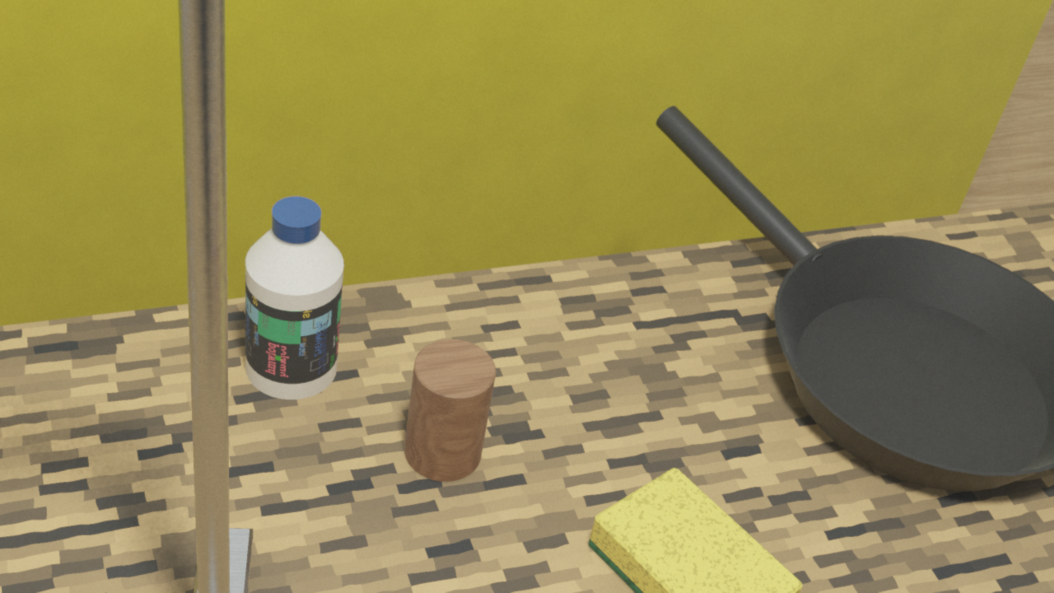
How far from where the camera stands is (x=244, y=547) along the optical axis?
822 millimetres

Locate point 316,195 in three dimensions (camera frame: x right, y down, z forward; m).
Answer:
(-0.192, -0.092, 1.274)

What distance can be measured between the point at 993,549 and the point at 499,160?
0.597 meters

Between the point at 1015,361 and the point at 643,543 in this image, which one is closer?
the point at 643,543

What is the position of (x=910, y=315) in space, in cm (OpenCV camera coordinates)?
(29.5, 1.5, 107.4)

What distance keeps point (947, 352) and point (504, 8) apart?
0.468m

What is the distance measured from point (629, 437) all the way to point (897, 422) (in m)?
0.197

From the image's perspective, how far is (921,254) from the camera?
107.9cm

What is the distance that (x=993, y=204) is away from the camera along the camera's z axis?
2600 millimetres

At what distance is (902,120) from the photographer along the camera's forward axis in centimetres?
145.6

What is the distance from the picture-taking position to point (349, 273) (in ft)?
4.440

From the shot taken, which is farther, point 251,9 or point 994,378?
point 251,9

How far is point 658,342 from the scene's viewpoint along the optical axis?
1.019m

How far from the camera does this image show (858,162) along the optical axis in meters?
1.479

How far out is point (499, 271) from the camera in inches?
41.41

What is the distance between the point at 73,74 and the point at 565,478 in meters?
0.525

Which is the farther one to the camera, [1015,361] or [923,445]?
[1015,361]

